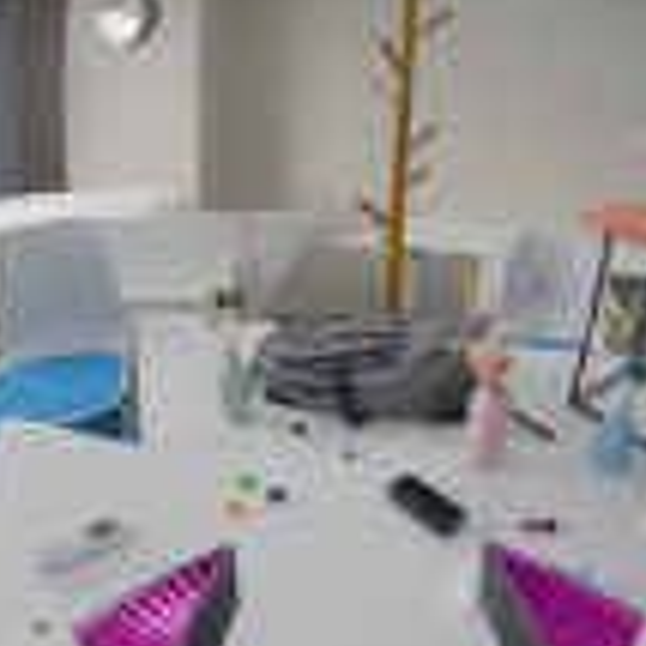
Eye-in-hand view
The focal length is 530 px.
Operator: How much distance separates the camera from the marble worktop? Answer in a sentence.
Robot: This photo doesn't show any marble worktop.
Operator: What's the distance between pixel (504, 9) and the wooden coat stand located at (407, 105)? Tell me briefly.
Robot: Around 181 centimeters, point to point.
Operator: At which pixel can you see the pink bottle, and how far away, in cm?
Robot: (492, 413), 87 centimeters
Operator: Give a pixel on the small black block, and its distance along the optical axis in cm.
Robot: (425, 504), 78 centimeters
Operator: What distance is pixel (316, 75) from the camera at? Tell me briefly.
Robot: About 290 centimeters from the camera.
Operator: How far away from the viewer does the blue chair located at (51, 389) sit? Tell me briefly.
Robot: Somewhere near 123 centimeters.
